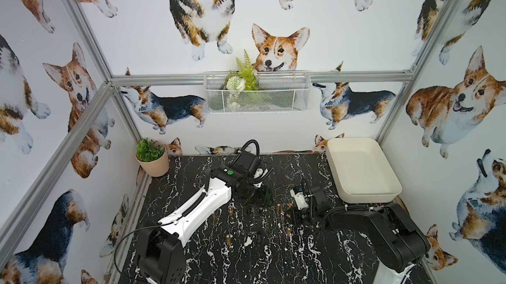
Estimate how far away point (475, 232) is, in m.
0.72
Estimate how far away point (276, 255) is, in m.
0.90
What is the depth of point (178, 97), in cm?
102.3
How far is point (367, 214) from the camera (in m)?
0.57
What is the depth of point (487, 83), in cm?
68.8
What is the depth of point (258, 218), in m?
1.00
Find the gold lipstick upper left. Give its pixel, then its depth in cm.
(232, 216), 101.1 cm
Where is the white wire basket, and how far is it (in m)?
(233, 91), 0.859 m
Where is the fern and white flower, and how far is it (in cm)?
(241, 82), 82.7 cm
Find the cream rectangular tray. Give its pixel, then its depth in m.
(357, 163), 1.106 m
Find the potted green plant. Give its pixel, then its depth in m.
(152, 155), 1.051 m
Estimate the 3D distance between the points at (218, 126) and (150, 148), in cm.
32.1
